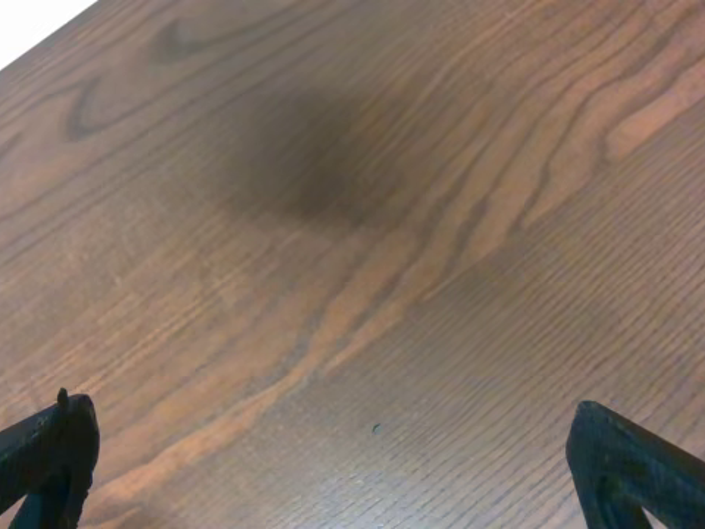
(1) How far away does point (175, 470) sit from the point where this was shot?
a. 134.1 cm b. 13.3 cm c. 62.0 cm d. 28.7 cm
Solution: d
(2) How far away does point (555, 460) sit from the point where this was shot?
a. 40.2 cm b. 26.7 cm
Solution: b
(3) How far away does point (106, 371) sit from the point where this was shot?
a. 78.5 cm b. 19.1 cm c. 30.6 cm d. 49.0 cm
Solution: c
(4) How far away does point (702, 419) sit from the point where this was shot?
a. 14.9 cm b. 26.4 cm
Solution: b
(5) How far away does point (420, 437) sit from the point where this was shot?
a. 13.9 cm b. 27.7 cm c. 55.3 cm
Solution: b
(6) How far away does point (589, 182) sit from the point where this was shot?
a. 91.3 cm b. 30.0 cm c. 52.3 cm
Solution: b
